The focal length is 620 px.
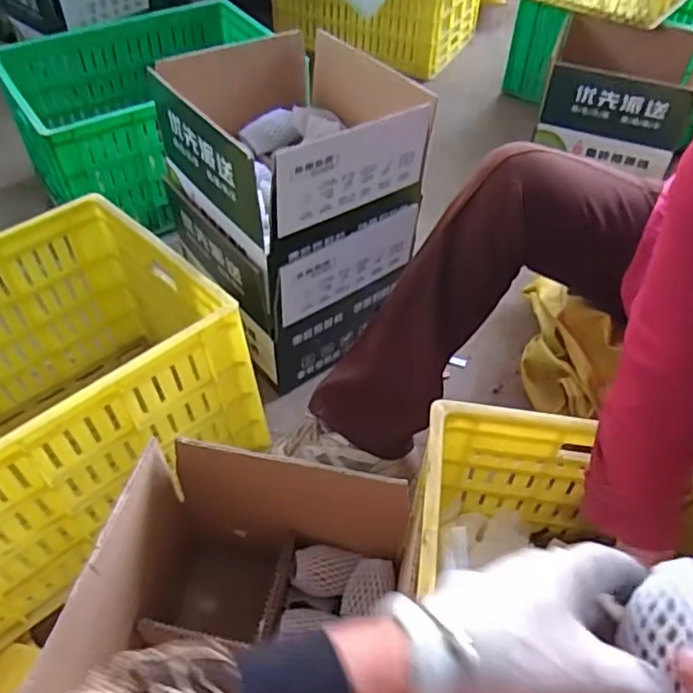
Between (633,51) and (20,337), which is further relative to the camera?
(633,51)

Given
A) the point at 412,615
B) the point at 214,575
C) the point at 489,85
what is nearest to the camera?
the point at 412,615

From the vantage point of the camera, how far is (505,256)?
28.04 inches

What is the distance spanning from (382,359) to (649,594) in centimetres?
48.1

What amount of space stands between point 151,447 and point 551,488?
43.1 centimetres

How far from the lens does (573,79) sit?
45.26 inches

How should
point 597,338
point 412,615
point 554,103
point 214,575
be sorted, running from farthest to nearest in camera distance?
1. point 554,103
2. point 597,338
3. point 214,575
4. point 412,615

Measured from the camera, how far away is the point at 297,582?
2.147 ft

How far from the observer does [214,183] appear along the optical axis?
0.75 meters

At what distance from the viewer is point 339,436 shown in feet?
2.53

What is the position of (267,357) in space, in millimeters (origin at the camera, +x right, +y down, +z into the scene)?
(-116, 16, 914)

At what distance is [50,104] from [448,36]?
3.347 feet

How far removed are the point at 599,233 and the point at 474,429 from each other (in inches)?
11.54

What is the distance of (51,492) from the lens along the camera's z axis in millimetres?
621

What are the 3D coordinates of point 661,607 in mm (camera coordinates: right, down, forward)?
(150, 124, 295)

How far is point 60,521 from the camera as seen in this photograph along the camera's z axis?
65.1cm

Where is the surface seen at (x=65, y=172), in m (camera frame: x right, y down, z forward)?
(-0.466, -0.288, 1.024)

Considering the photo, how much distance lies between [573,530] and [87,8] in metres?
1.52

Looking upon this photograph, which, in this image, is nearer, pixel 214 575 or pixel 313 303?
pixel 214 575

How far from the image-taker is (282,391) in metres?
0.93

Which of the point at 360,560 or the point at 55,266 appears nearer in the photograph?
the point at 360,560

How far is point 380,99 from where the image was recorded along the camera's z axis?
839mm

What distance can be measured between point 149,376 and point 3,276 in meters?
0.33
